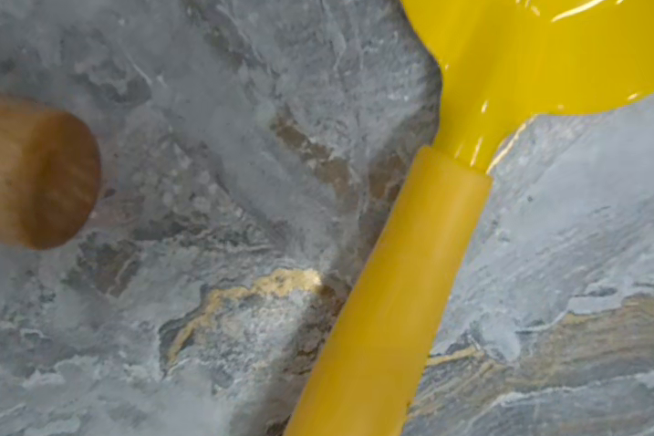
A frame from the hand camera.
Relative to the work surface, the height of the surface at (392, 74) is 0 millimeters.
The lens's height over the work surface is 131 millimeters.
